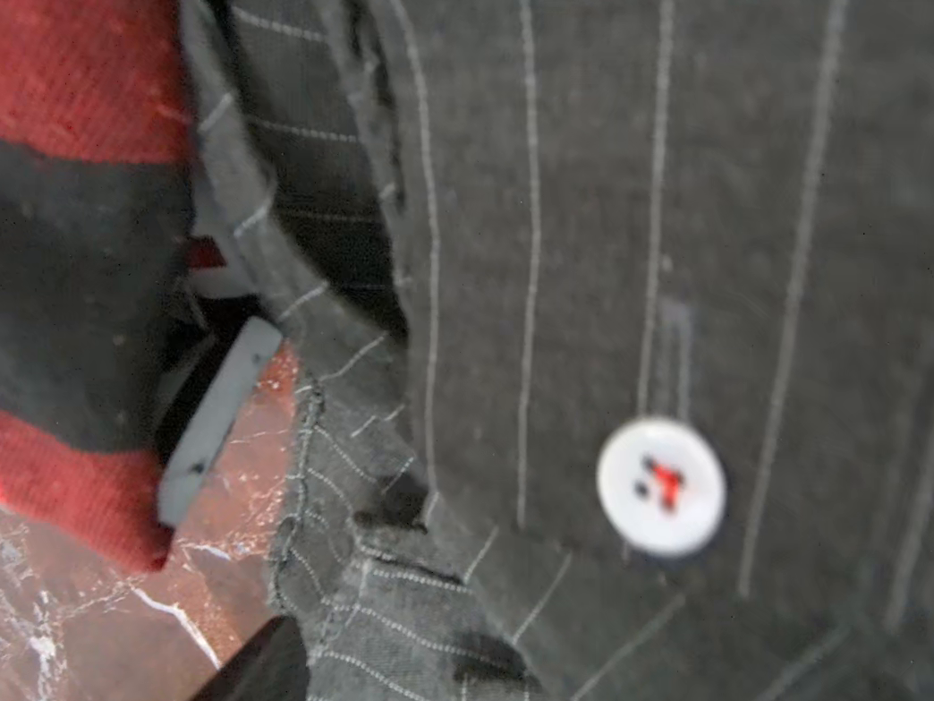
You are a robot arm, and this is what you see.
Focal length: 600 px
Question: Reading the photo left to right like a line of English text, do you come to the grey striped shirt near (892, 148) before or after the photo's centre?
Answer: after

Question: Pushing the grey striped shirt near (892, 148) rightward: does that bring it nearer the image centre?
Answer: no

